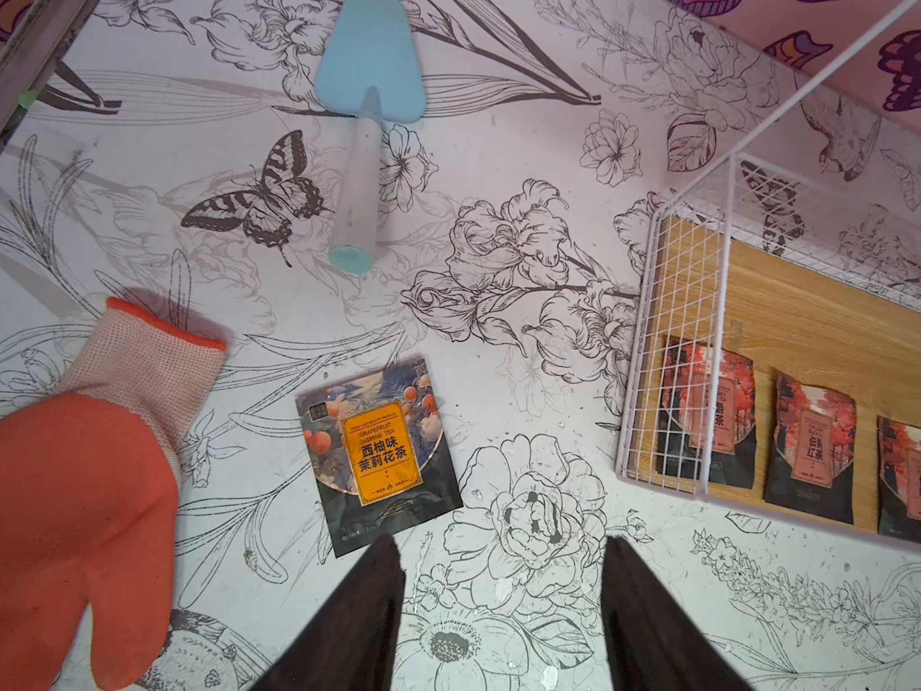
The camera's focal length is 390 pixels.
* **Up/down to aim the fingers at the blue trowel (camera frame):** up
* **closer_to_gripper the orange-label tea bag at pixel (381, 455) vs the orange glove:** the orange-label tea bag
* **the blue trowel offset from gripper (L/R):** left: 94 mm
